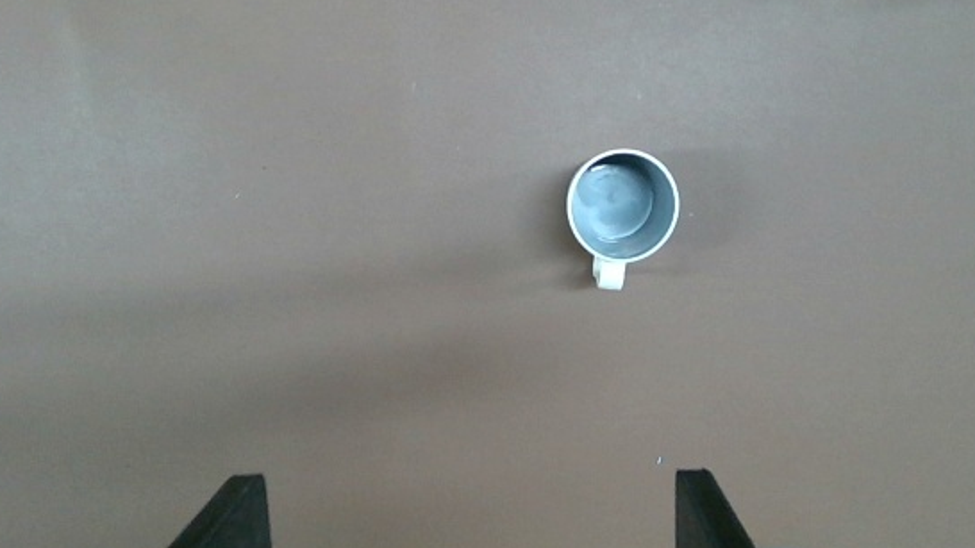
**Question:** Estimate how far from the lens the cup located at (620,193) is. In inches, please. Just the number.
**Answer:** 23.5

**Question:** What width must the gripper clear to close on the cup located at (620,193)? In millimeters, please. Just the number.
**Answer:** 89

